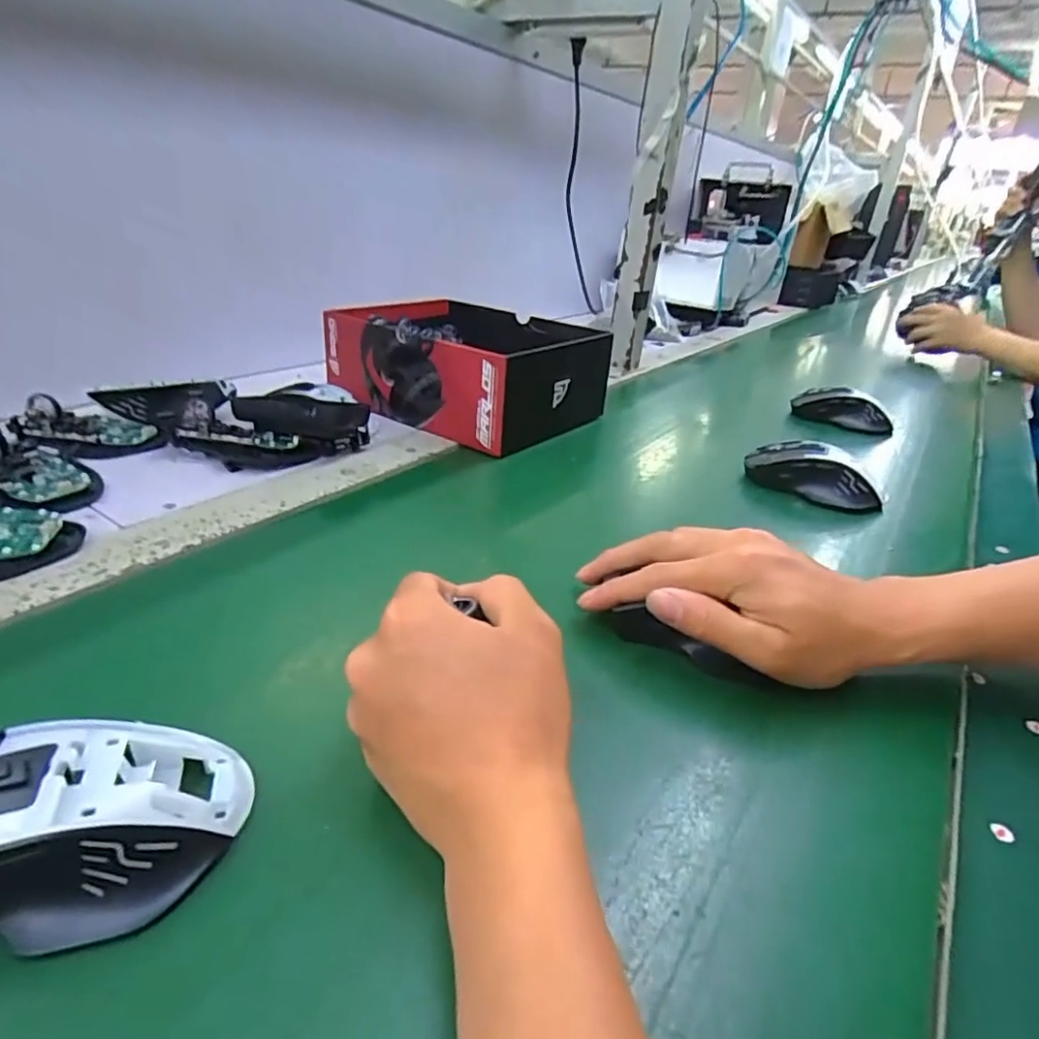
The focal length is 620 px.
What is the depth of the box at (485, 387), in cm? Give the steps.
Edge pixels: (323, 347), (605, 403)
Physical size ~ 30.1 cm
Size in the image = sqrt((605 - 323)**2 + (403 - 347)**2) = 288 px
Depth = focal length * physical size / size in the image = 620 * 30.1 / 288 = 64.8 cm
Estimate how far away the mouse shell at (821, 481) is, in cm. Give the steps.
Edge pixels: (744, 456), (882, 504)
Physical size ~ 12.6 cm
Size in the image = sqrt((882 - 744)**2 + (504 - 456)**2) = 146 px
Depth = focal length * physical size / size in the image = 620 * 12.6 / 146 = 53.5 cm
